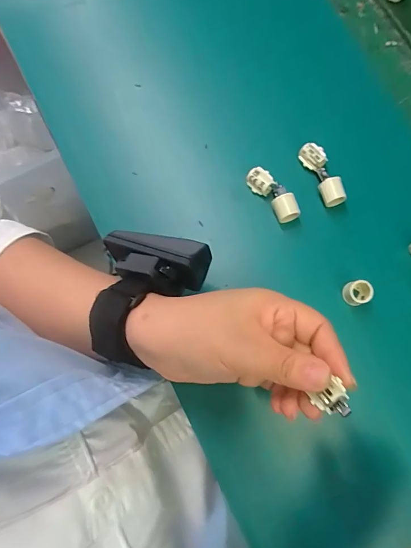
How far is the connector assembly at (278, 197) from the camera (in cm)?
30.5
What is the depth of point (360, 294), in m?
0.280
